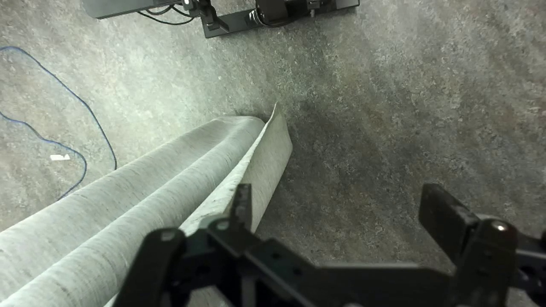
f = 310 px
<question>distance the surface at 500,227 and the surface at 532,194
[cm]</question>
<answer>158.0</answer>
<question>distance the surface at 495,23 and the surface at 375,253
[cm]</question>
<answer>106.9</answer>
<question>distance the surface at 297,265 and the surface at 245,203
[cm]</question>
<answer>5.2</answer>
